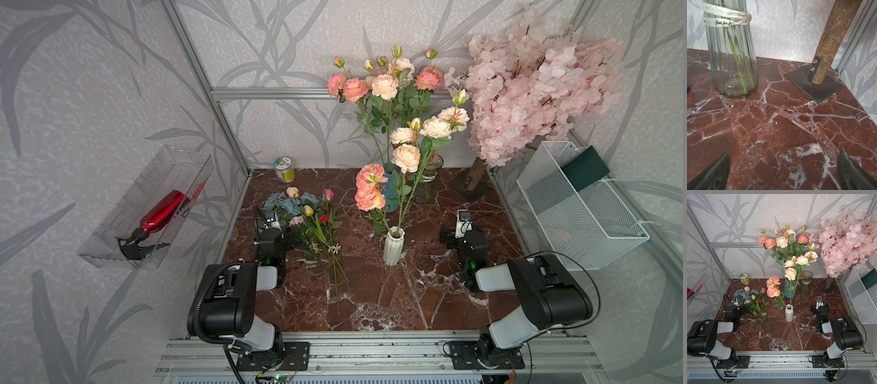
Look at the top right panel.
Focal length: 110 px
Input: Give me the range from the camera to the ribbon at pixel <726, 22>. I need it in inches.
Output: Approximately 6.4 in.
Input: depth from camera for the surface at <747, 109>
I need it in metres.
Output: Approximately 0.238 m.
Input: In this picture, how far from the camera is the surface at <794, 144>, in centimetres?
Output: Approximately 19.9 cm.
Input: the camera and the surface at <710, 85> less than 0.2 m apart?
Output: No.
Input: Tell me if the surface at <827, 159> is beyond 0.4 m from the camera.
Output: No.
